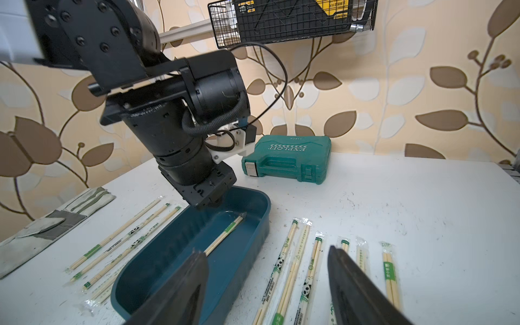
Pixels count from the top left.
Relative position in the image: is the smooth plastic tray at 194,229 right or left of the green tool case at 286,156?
left
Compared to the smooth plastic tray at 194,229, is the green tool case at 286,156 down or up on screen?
up
